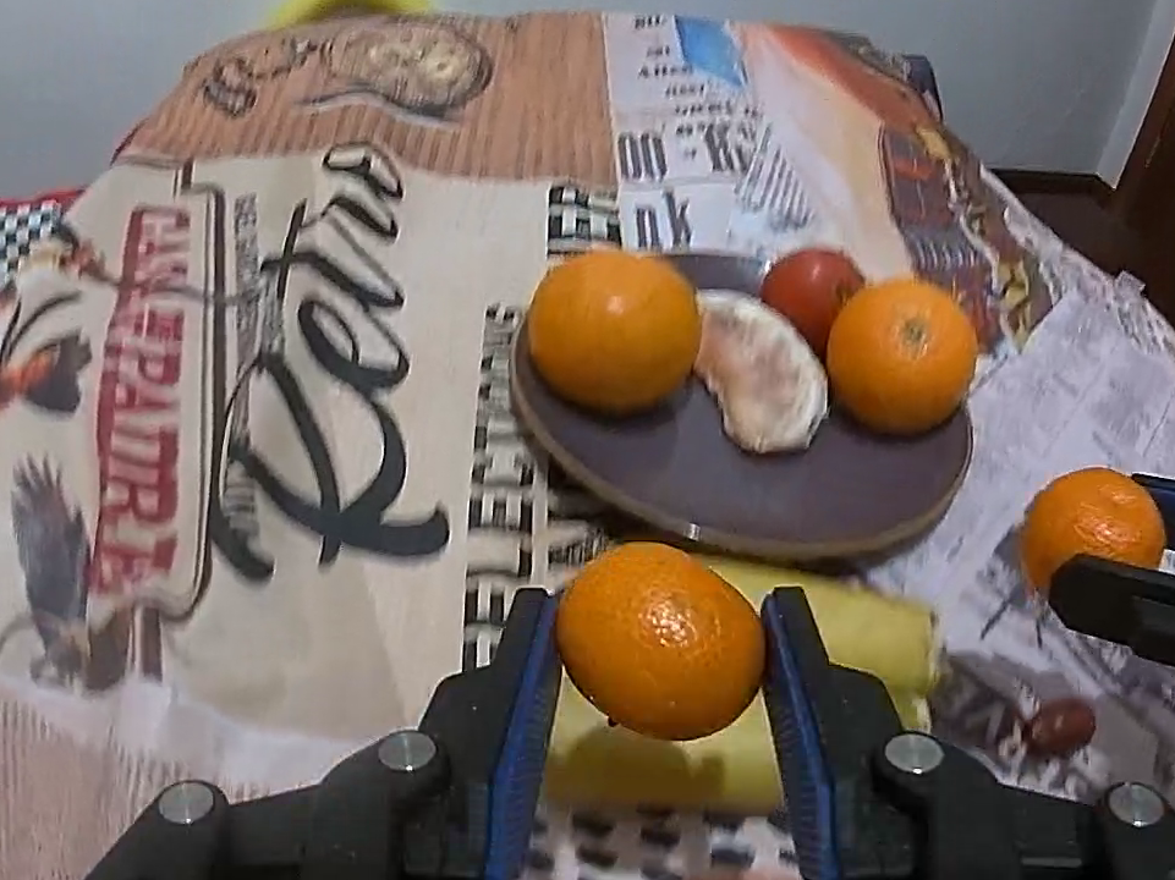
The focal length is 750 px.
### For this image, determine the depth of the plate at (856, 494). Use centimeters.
About 27.8 centimeters

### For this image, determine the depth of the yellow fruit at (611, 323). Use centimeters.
About 26.8 centimeters

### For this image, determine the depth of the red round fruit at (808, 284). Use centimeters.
About 32.4 centimeters

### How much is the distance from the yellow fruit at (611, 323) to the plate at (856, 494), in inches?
About 4.4 inches

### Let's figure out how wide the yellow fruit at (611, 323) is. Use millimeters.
About 65 millimeters

